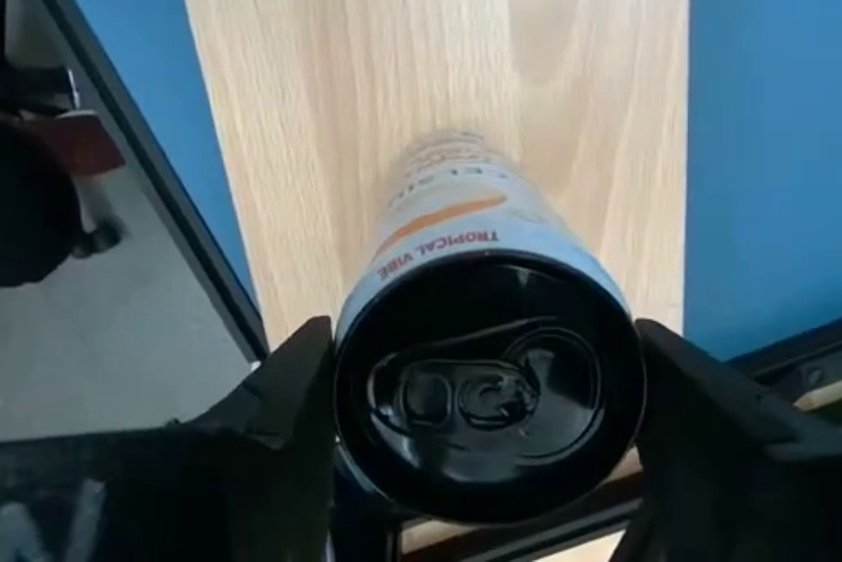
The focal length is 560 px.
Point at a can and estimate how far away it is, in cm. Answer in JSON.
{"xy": [491, 382], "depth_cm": 8.7}
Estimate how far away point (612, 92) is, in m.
0.23
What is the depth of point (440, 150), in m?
0.21
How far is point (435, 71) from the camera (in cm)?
22.2
